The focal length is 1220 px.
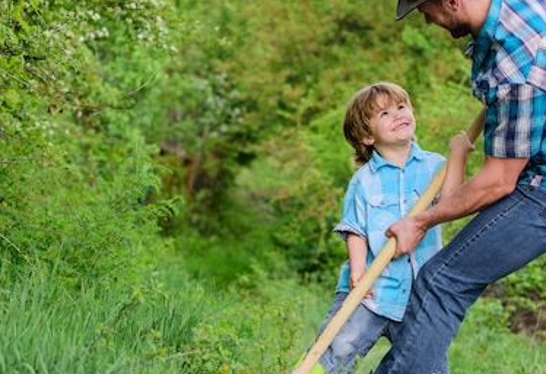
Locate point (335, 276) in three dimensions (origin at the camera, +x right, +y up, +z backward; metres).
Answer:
(0.72, -1.05, -14.20)

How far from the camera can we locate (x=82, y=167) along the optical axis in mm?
12308

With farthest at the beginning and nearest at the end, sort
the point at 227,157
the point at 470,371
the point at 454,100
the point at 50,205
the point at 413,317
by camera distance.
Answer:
the point at 227,157 > the point at 454,100 > the point at 470,371 > the point at 50,205 > the point at 413,317

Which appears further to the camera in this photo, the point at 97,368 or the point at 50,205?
the point at 50,205

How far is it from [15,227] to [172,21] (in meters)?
2.58

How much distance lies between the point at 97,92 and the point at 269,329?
163 inches

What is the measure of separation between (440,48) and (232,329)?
11228 millimetres

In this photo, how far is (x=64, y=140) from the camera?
10704 millimetres

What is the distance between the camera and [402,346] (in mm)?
4693

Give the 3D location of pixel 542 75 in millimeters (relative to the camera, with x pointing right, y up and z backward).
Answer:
(983, 408, -4407)

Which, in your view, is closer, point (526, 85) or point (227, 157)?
point (526, 85)

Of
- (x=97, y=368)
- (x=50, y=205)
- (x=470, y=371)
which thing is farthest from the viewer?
(x=470, y=371)

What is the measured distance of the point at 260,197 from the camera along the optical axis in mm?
22891

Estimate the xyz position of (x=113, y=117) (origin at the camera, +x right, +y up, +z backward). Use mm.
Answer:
(-1840, 800, -14158)

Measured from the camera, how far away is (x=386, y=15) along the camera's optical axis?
1705cm

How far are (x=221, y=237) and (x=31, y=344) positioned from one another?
16.6m

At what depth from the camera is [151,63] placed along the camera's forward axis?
14213mm

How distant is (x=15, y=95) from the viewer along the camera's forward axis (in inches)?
220

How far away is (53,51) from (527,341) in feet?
16.7

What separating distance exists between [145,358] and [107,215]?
82.3 inches

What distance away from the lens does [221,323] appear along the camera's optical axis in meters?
5.27

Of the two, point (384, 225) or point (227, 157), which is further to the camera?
point (227, 157)

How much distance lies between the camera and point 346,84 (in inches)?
656
